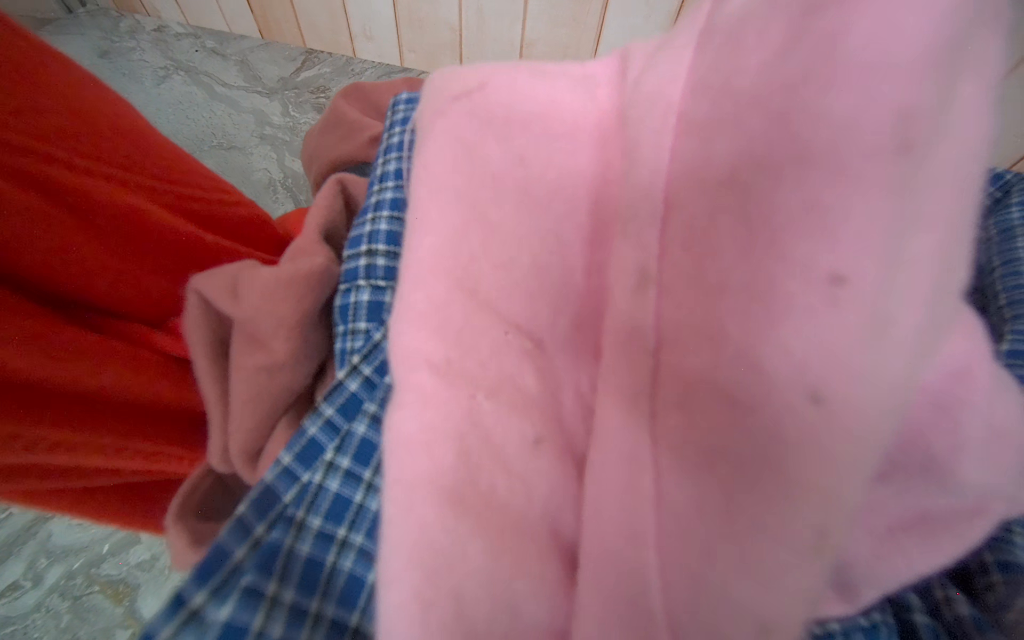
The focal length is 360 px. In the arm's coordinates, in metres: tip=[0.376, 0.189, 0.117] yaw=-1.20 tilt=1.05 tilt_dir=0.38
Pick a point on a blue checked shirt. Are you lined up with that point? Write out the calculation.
Blue checked shirt: at (282, 578)
Spot straight below the gripper: (485, 538)
Gap right in the picture ≈ -0.029 m
Gap up in the picture ≈ -0.011 m
Picture right, in the arm's axes = (cos(yaw), sin(yaw)) = (cos(-1.20), sin(-1.20)) = (0.362, -0.932)
Picture up, in the arm's axes = (-sin(yaw), cos(yaw)) = (0.932, 0.362)
Move = gap right * picture right + gap up * picture up = -0.029 * (0.362, -0.932) + (-0.011) * (0.932, 0.362) = (-0.021, 0.023) m
Target = tip + move = (0.376, 0.189) + (-0.021, 0.023) = (0.355, 0.212) m
Distance to move = sqrt((-0.021)^2 + 0.023^2) = 0.031 m
Lined up (within 0.02 m)? 0.031 >= 0.02, so no
